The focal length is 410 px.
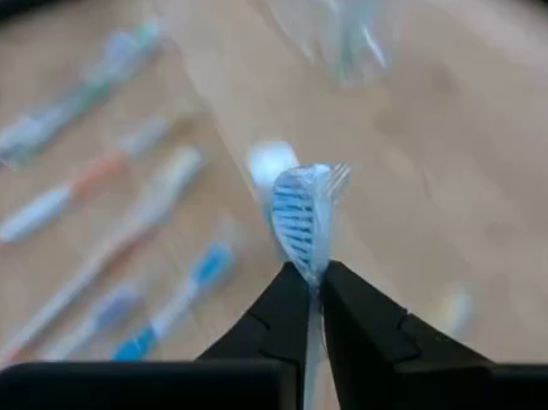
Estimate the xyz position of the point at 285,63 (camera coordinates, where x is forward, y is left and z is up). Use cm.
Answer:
(36.4, -1.0, 12.6)

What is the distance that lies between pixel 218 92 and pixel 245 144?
0.229 ft

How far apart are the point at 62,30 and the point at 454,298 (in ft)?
1.593

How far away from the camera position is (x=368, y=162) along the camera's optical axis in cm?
28.8

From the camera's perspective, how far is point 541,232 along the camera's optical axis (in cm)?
23.9

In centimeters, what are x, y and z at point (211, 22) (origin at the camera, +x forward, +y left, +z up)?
(42.1, 6.5, 18.9)

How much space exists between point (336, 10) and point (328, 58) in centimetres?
7.4

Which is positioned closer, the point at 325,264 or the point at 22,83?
the point at 325,264

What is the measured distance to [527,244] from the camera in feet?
0.775

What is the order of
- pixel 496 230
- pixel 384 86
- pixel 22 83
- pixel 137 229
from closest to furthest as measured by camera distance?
pixel 496 230 < pixel 137 229 < pixel 384 86 < pixel 22 83

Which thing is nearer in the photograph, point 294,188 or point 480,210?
point 294,188

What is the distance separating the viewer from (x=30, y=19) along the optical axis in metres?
0.490

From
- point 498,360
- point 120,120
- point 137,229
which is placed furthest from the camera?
point 120,120

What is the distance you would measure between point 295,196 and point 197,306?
6.49 inches

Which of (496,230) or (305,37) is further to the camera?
(305,37)

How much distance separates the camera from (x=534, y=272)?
22.6cm

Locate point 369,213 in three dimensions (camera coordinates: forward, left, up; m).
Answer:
(0.264, -0.062, -0.005)

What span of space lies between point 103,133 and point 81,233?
9.9 cm

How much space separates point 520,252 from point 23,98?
1.450 ft

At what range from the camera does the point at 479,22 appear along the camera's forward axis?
1.166ft

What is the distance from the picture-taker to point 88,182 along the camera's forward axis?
0.315m

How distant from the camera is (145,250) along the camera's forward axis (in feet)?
0.898

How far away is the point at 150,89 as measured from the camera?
37.2 cm
